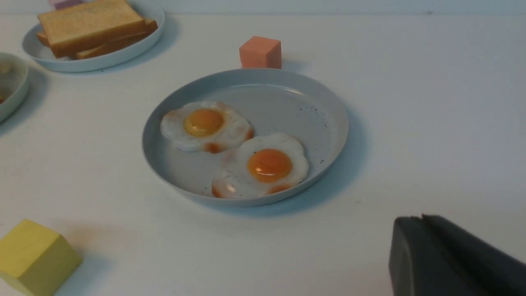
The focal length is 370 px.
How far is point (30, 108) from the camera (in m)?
0.410
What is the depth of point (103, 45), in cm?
46.7
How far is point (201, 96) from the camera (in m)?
0.392
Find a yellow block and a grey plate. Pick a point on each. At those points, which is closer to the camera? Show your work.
Yellow block: pixel (35, 257), depth ≈ 23.2 cm
Grey plate: pixel (328, 106), depth ≈ 36.3 cm
Depths: 23.2 < 36.3
Answer: yellow block
